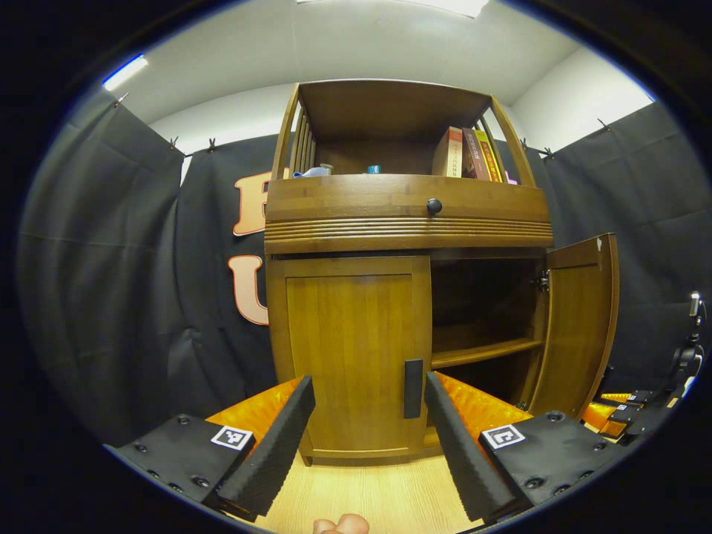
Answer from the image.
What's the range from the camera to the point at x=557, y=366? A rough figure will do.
31 centimetres
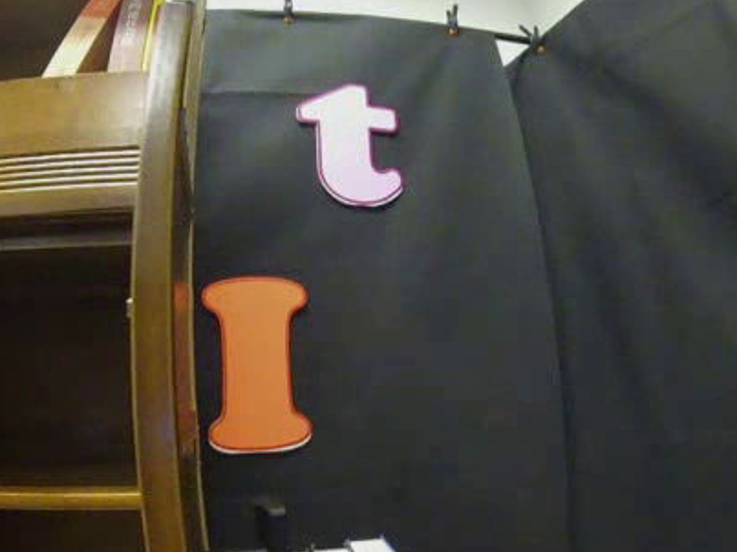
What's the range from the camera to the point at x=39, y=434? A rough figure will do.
70 centimetres
